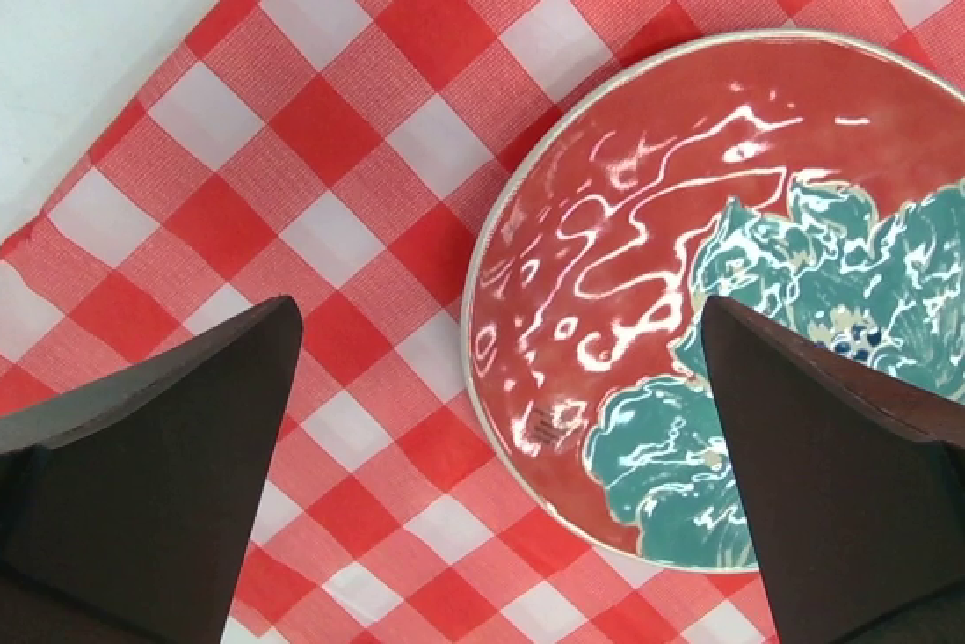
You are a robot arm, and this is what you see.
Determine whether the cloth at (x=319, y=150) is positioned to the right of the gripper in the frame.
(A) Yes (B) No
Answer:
B
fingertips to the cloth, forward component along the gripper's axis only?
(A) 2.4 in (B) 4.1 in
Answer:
B
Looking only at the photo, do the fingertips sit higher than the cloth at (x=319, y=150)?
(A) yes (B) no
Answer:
B
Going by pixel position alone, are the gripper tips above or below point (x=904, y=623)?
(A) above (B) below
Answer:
A
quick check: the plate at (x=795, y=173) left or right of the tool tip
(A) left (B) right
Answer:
B
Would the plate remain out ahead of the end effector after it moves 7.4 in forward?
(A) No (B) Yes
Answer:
A
